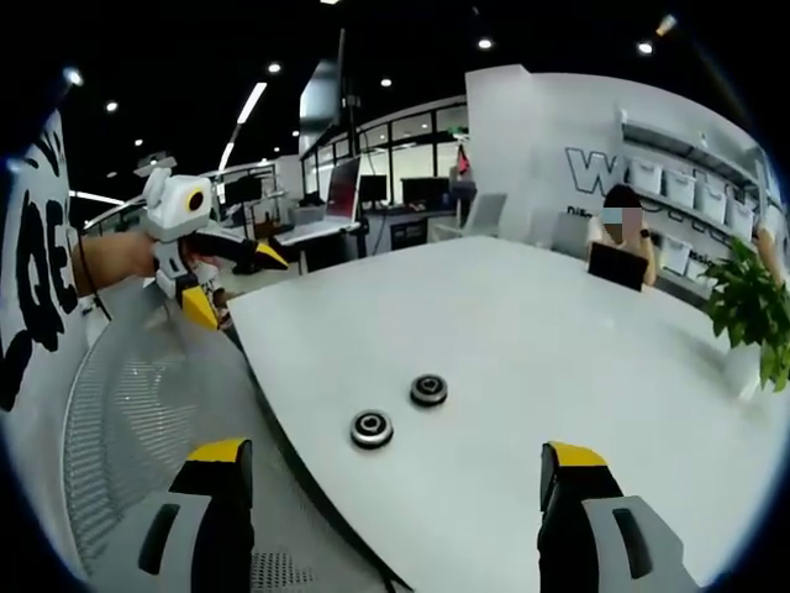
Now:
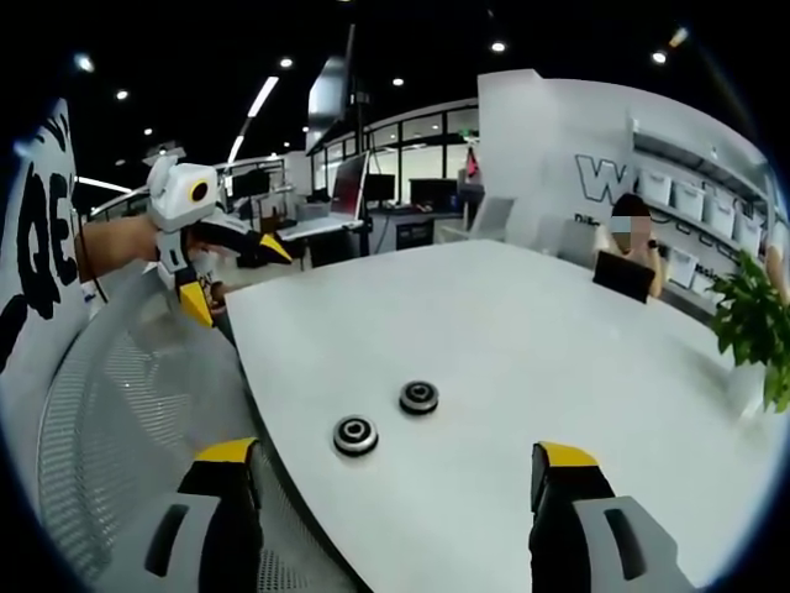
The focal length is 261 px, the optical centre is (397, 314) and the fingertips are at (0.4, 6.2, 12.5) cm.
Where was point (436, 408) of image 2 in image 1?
[445, 400]
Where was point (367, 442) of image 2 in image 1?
[382, 435]
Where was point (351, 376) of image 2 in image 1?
[361, 373]
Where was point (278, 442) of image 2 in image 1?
[295, 441]
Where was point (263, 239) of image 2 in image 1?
[258, 246]
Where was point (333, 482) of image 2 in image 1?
[353, 475]
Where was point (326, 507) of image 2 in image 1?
[348, 501]
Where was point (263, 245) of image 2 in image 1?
[259, 252]
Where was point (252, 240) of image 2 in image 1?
[248, 248]
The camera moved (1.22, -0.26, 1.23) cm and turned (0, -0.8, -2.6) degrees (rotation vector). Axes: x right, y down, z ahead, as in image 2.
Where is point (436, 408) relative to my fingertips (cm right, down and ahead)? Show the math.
Match in image 1: (445, 400)
Lens distortion: small
Corrected for the turn = (445, 400) rotated by (0, 0.8, 2.6) degrees = (445, 402)
Parallax in x = 445 - 436 = 9 px, too small to triangulate
Depth by eye: about 27.0 cm
Right of the camera: about 4.2 cm
Down from the camera: about 10.3 cm
From the fingertips = (right, down, depth) - fingertips = (4.2, 10.3, 27.0) - (0.4, 6.2, 12.5) = (3.8, 4.1, 14.5) cm
If I closed now, would that point be between the fingertips? no
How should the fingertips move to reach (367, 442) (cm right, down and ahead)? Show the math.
Match in image 1: (382, 435)
Lens distortion: too large to triangulate
Depth by eye: about 21.6 cm
Right of the camera: about -2.8 cm
Down from the camera: about 11.7 cm
From the fingertips = (right, down, depth) - fingertips = (-2.8, 11.7, 21.6) - (0.4, 6.2, 12.5) = (-3.2, 5.5, 9.1) cm
If I closed now, would that point be between the fingertips? no
